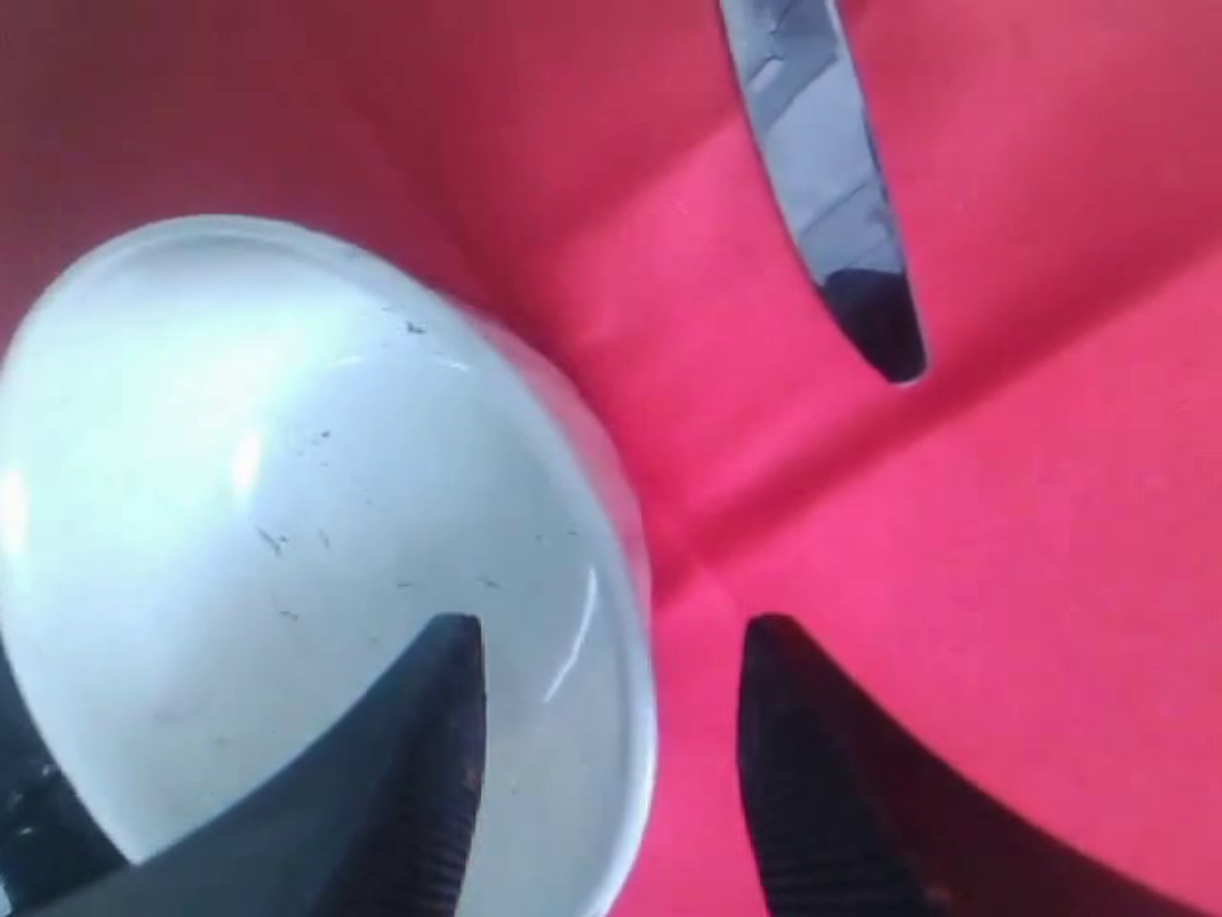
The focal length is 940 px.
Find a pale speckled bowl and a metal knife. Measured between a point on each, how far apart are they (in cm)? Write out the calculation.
Pale speckled bowl: at (285, 553), depth ≈ 19.7 cm
Metal knife: at (821, 174), depth ≈ 14.5 cm
Gap in the image plane ≈ 11.9 cm
Depth gap = 19.7 − 14.5 = 5.2 cm
Total distance = √(gap in the image plane² + depth gap²) = √(11.9² + 5.2²) = 13.0 cm
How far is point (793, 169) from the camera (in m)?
0.146
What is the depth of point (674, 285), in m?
0.158
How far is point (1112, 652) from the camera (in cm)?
14.4
